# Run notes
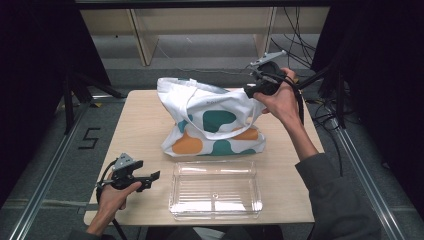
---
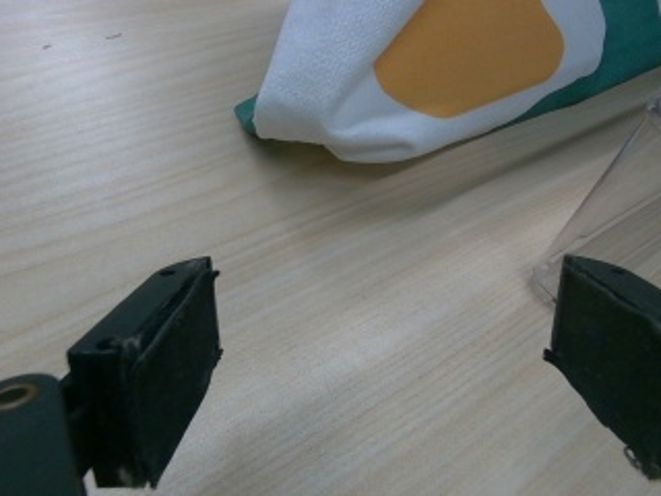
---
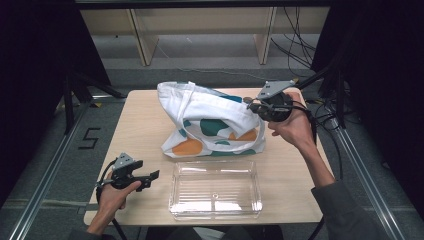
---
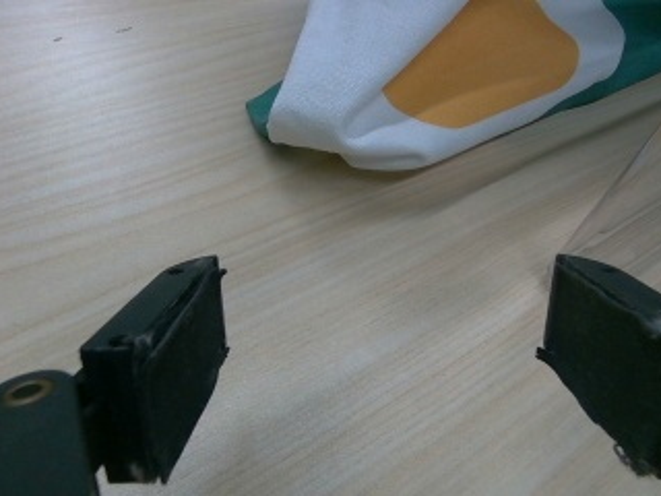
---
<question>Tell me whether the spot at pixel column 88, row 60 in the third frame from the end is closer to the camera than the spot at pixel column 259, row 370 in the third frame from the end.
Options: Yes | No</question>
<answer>No</answer>
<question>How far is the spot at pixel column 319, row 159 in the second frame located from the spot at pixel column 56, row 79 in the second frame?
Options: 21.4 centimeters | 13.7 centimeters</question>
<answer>13.7 centimeters</answer>
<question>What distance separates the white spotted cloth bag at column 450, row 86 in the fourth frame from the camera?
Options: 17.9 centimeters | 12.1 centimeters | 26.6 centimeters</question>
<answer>17.9 centimeters</answer>
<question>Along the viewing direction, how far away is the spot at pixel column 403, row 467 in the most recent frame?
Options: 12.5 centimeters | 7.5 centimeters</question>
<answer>12.5 centimeters</answer>
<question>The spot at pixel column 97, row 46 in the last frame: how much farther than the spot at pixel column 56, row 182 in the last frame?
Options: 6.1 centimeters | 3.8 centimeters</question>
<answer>6.1 centimeters</answer>
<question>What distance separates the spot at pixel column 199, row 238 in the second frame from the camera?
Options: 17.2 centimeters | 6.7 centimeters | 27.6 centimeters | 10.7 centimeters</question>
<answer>17.2 centimeters</answer>
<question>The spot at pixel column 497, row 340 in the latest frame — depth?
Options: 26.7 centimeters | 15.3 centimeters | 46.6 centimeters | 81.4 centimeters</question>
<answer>15.3 centimeters</answer>
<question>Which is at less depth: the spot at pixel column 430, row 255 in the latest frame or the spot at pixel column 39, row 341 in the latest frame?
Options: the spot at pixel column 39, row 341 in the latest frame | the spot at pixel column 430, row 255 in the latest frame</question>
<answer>the spot at pixel column 39, row 341 in the latest frame</answer>
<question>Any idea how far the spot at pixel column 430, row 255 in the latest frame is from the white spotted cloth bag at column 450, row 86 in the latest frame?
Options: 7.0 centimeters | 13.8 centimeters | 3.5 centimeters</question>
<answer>7.0 centimeters</answer>
